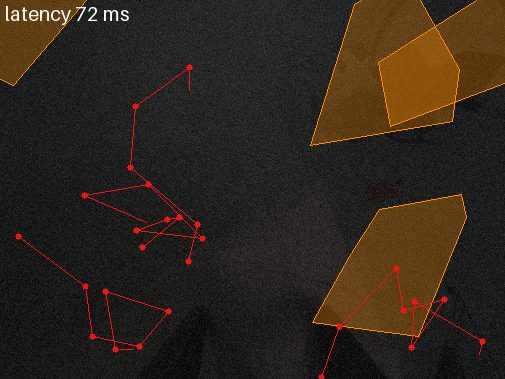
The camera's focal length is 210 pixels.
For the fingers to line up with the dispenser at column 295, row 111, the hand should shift 60 millimeters right.
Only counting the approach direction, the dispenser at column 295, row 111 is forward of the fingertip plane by 311 millimeters.
